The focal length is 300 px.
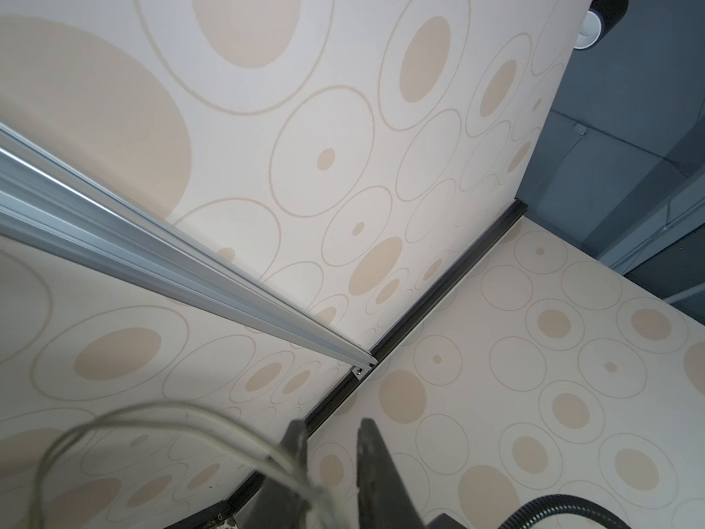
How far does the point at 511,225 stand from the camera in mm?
754

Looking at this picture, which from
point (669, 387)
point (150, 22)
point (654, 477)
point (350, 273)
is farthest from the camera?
point (669, 387)

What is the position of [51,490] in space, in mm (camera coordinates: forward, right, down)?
(268, -298, 209)

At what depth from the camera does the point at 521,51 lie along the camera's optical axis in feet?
1.138

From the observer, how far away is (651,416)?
1.882 feet

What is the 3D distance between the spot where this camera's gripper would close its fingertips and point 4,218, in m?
0.142

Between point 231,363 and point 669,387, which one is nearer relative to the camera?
point 231,363

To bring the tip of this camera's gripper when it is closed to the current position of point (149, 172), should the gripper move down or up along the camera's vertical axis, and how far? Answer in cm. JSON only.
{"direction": "up", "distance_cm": 9.9}

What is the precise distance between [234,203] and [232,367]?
0.223 m

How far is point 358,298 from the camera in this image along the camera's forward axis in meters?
0.474

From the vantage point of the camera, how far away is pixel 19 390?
186 mm

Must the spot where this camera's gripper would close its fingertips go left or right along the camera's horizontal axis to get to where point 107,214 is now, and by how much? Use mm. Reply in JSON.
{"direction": "left", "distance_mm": 105}

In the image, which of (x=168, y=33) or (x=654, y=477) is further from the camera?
(x=654, y=477)

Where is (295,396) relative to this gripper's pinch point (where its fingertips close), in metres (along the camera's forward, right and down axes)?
(0.469, -0.104, 0.187)

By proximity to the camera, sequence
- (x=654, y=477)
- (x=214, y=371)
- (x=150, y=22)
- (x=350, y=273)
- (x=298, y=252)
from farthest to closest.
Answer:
(x=654, y=477) > (x=350, y=273) > (x=214, y=371) > (x=298, y=252) > (x=150, y=22)

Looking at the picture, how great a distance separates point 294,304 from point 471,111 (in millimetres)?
293

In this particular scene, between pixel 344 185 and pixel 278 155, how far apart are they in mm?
83

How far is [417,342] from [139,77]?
691 millimetres

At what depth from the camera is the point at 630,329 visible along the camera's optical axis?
629 millimetres

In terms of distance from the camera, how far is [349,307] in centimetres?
47.1

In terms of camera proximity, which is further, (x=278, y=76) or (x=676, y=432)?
(x=676, y=432)

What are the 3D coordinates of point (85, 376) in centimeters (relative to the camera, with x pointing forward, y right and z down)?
(21.6, -21.1, 8.3)

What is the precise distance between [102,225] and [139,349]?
15.1 cm

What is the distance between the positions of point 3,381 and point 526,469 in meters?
0.749

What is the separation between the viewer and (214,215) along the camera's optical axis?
0.669 ft

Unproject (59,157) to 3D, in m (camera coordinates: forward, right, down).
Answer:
(0.127, -0.137, -0.047)

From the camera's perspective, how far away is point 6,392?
7.12 inches
